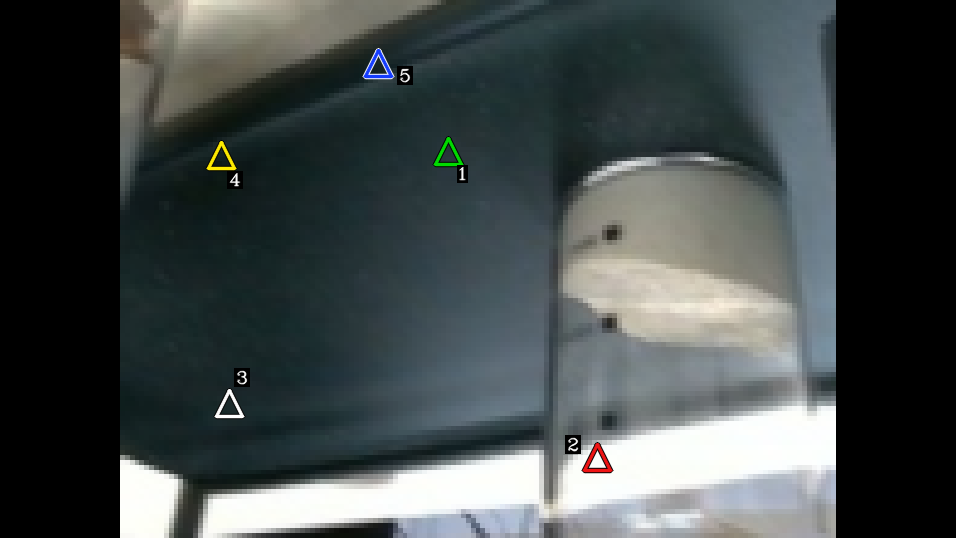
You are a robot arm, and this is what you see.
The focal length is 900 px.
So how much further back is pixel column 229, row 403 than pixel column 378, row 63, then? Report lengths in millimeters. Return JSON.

{"answer_mm": 171}

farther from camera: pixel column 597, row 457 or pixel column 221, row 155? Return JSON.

{"answer": "pixel column 221, row 155"}

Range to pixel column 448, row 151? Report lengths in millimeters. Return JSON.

{"answer_mm": 206}

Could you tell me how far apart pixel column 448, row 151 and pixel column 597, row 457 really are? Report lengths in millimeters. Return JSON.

{"answer_mm": 78}

